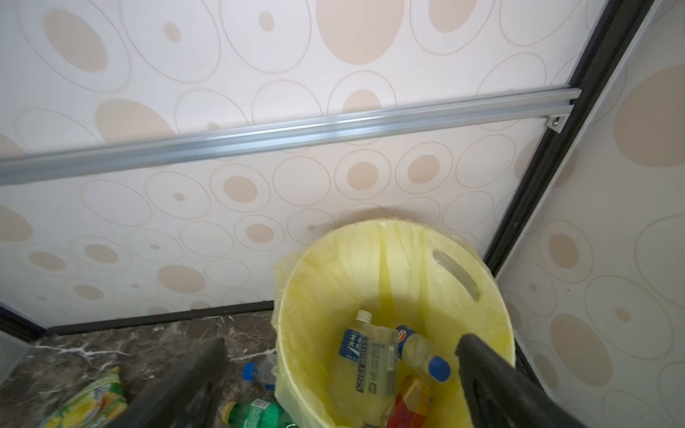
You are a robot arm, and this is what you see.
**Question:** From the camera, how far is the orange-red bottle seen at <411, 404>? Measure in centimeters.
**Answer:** 40.2 cm

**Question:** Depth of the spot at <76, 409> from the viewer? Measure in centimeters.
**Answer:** 46.1 cm

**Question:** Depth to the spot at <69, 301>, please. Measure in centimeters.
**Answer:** 59.3 cm

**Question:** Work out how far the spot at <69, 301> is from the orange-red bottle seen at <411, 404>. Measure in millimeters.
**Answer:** 822 mm

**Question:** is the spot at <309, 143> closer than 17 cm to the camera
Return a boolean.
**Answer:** False

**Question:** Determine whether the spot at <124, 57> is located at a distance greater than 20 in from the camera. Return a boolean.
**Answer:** False

